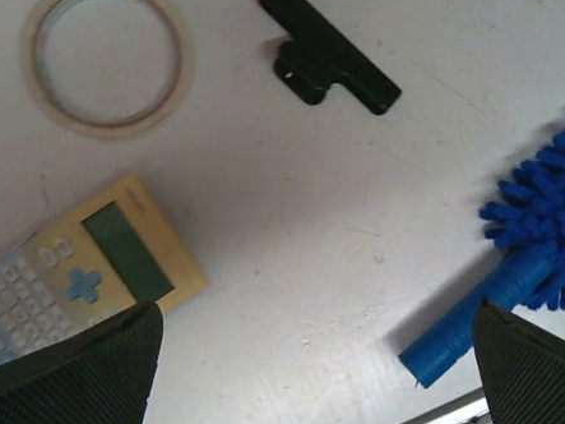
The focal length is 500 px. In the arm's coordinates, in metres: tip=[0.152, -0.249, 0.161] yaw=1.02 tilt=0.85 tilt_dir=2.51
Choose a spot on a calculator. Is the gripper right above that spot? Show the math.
Calculator: pixel (112, 256)
Going straight down, the gripper lands at: (295, 273)
Error right in the picture ~ -0.103 m
Error up in the picture ~ 0.011 m
Picture right, in the arm's axes = (cos(yaw), sin(yaw)) = (cos(1.02), sin(1.02)) = (0.523, 0.852)
Picture up, in the arm's axes = (-sin(yaw), cos(yaw)) = (-0.852, 0.523)
Move = error right * picture right + error up * picture up = -0.103 * (0.523, 0.852) + 0.011 * (-0.852, 0.523) = (-0.063, -0.082) m
New position = tip + move = (0.152, -0.249) + (-0.063, -0.082) = (0.089, -0.331) m
Length of the move = sqrt((-0.063)**2 + (-0.082)**2) = 0.103 m
Lined up (within 0.02 m)? 0.103 >= 0.02, so no
